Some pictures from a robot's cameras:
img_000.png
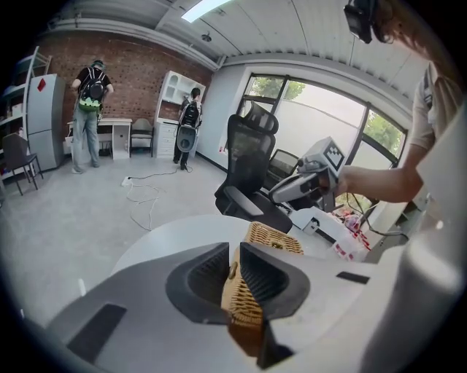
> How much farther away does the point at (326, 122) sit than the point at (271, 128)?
0.64 metres
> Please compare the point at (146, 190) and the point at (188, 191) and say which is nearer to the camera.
The point at (146, 190)
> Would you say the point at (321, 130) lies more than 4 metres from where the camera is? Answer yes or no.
No
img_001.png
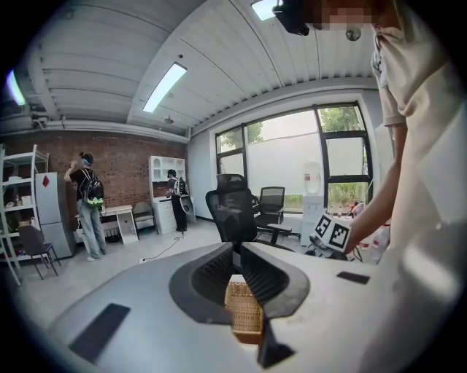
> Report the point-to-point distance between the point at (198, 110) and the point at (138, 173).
2.22 metres
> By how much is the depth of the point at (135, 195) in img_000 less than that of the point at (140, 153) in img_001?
1.23 metres
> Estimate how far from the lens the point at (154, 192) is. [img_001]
2.64 metres
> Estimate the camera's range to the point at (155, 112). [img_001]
2.01 metres
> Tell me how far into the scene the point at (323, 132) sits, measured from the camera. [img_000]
1.56 metres
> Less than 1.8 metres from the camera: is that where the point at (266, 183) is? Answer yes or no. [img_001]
No
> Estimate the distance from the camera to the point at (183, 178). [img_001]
3.15 metres
